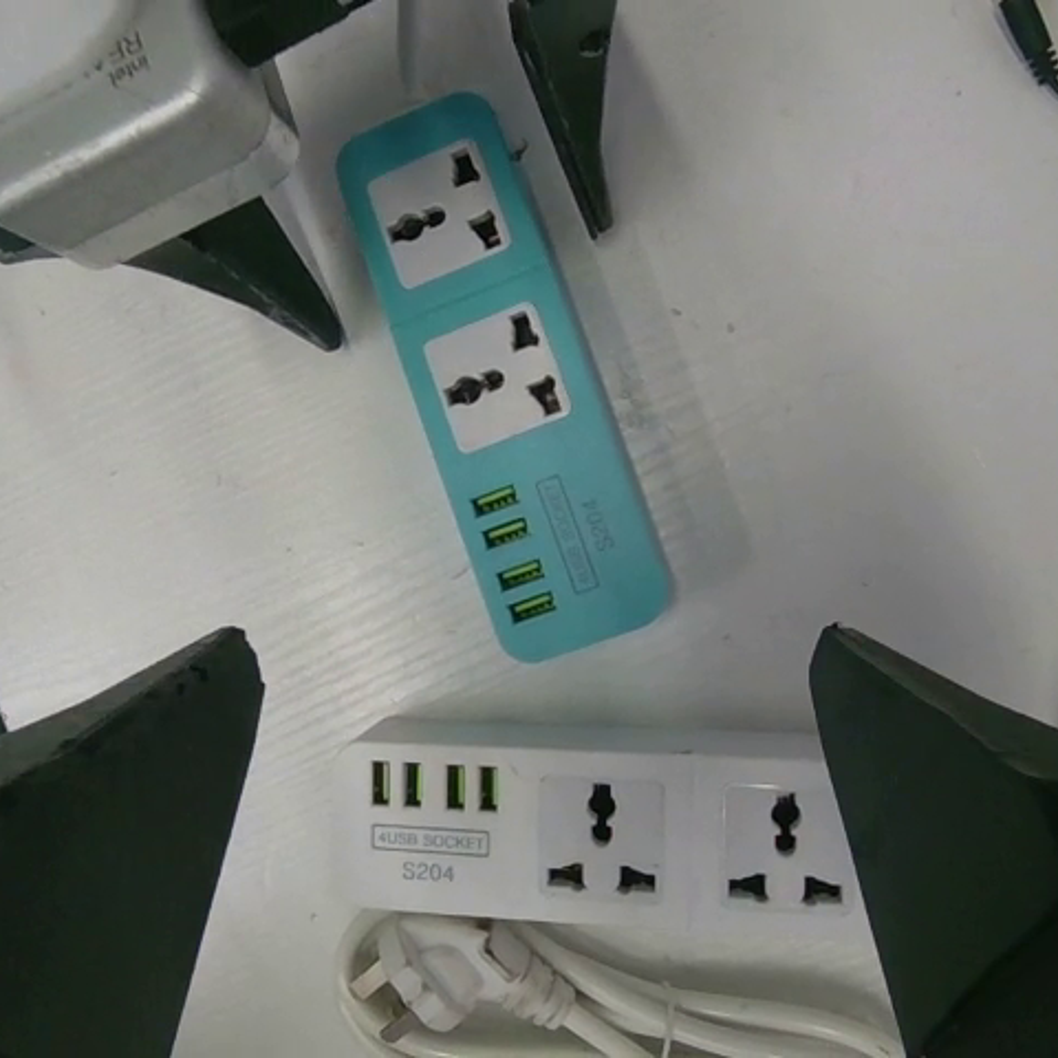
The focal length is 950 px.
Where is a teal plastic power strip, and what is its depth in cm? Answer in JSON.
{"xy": [437, 197], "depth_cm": 26.6}
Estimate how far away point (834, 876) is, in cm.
24.9
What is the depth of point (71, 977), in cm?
9.1
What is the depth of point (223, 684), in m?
0.132
